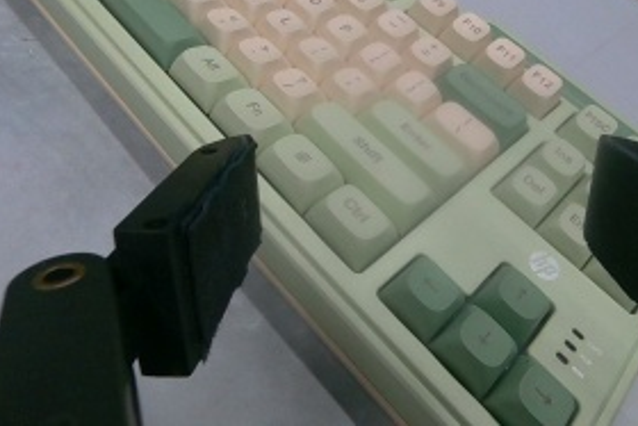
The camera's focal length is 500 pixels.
How much is the width of the Ctrl key at (347, 217) in m? Digits only.
Answer: 0.022
Please compute the straight-line distance between the Ctrl key at (347, 217) and the keyboard at (256, 23). Answer in m. Digits only.
Answer: 0.091
When you look at this photo, can you tell me which of the two, the keyboard or the Ctrl key at (347, 217), is positioned farther away from the camera that took it?
Answer: keyboard
